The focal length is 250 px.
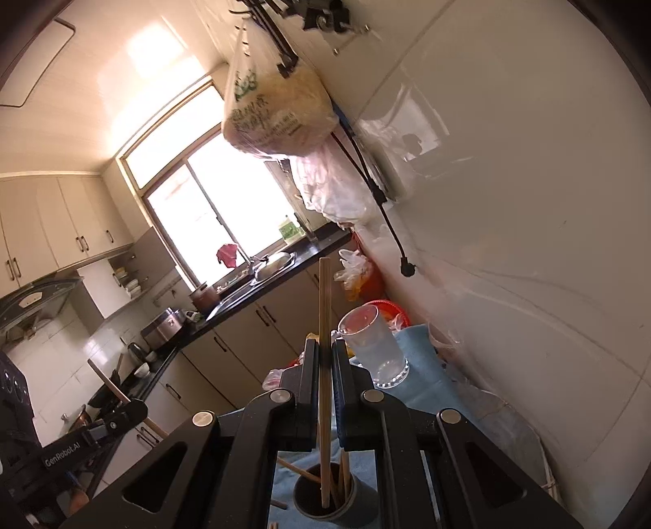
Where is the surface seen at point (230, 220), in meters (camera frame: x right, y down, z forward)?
(-0.749, -0.505, 1.946)

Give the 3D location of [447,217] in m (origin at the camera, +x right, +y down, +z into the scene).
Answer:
(0.184, -0.093, 0.323)

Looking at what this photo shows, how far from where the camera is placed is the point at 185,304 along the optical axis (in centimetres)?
200.4

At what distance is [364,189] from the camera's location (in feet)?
1.795

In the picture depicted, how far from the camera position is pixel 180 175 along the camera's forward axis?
180.2 cm

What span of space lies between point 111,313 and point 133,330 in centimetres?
51.4

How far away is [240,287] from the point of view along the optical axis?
6.325 ft

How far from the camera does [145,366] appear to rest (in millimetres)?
1318

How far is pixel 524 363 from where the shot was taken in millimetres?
268

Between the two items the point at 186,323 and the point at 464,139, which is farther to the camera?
the point at 186,323

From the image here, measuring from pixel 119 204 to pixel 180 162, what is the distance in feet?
2.410

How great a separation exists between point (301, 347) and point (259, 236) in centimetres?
96.6

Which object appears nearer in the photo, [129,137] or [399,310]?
[399,310]

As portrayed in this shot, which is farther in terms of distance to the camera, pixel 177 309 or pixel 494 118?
pixel 177 309

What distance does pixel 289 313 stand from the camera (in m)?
1.527

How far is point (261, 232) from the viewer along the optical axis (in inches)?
77.90

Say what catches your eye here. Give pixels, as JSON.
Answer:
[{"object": "clear cup", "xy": [374, 346]}, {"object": "holder", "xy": [363, 500]}]

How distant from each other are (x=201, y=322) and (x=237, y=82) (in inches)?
65.60
